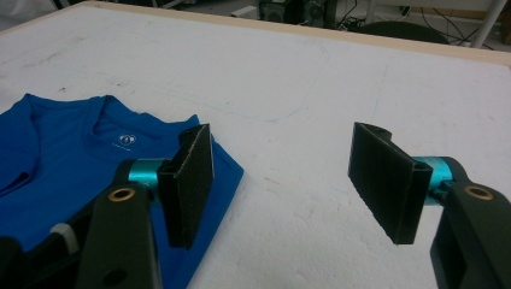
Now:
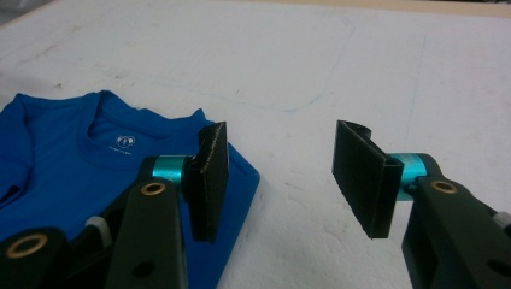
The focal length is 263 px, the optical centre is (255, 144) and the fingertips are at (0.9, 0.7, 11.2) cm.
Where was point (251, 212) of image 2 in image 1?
[234, 200]
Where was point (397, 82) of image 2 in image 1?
[362, 102]
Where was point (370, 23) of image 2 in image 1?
[343, 53]
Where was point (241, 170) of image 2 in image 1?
[228, 166]
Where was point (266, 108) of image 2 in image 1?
[252, 118]
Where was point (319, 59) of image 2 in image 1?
[299, 80]
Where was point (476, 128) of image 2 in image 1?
[419, 140]
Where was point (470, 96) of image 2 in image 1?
[417, 116]
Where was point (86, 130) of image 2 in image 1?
[90, 129]
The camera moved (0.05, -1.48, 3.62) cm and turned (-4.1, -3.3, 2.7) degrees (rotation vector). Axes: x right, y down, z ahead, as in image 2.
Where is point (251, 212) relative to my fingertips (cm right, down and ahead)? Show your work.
Same point in image 1: (234, 200)
Lens distortion: small
Corrected for the turn = (234, 200) rotated by (4.1, 3.3, -2.7) degrees = (252, 181)
Disparity in y = 181 - 212 = -31 px
Pixels from centre = 181 - 144 = 37 px
Depth = (focal length * move down - pixels from centre * move ahead) / disparity = (263 * (-1.48) - 37 * 3.62) / (-31) = (-389.24 - 133.94) / (-31) = -523.18 / (-31) = 16.9 cm
Right of the camera = (x - centre x) * depth / focal length = (251 - 255) * 16.9 / 263 = -0.3 cm
Down from the camera = (y - centre y) * depth / focal length = (212 - 144) * 16.9 / 263 = 4.4 cm
From the fingertips = (right, down, depth) - fingertips = (-0.3, 4.4, 16.9) - (0.9, 0.7, 11.2) = (-1.2, 3.7, 5.7) cm
Between the fingers? no
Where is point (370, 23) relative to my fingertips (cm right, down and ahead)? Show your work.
Same point in image 1: (343, 53)
Lens distortion: small
Corrected for the turn = (343, 53) rotated by (4.1, 3.3, -2.7) degrees = (358, 24)
Disparity in x = 358 - 370 = -12 px
Pixels from centre = 358 - 255 = 103 px
Depth = (focal length * move right - pixels from centre * move ahead) / disparity = (263 * 0.05 - 103 * 3.62) / (-12) = (13.15 - 372.86) / (-12) = -359.71 / (-12) = 30.0 cm
Right of the camera ~ 13.3 cm
Down from the camera ~ -13.9 cm
From the fingertips = (right, down, depth) - fingertips = (13.3, -13.9, 30.0) - (0.9, 0.7, 11.2) = (12.4, -14.6, 18.8) cm
Between the fingers? no
